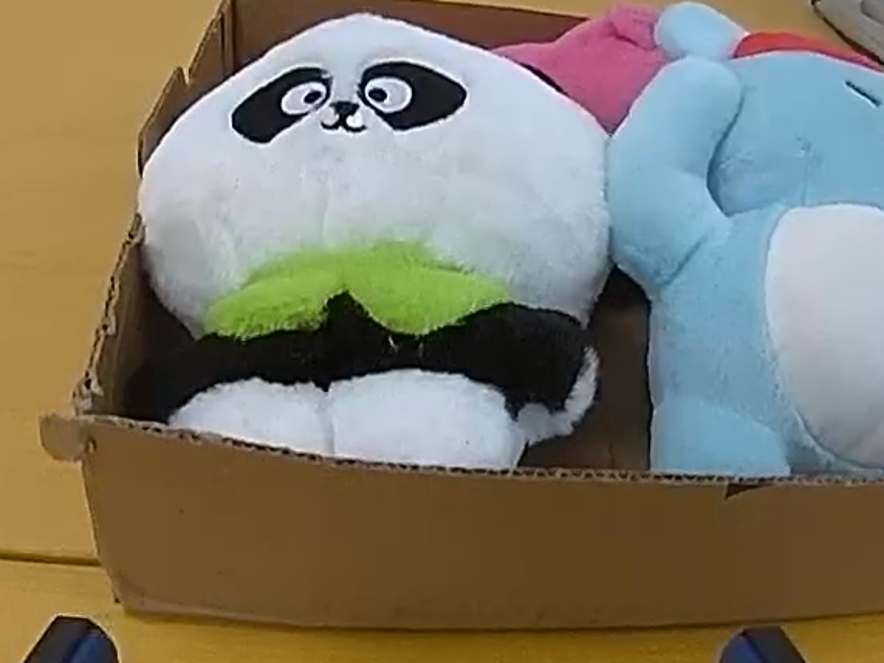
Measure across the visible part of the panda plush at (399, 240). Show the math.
True span ≈ 14.9 cm
Opposite edges: (140, 214), (607, 261)
Span in the image = √((607 - 140)² + (261 - 214)²) = 469 px
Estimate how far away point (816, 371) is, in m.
0.270
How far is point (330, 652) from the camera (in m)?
0.282
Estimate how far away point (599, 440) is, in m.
0.354
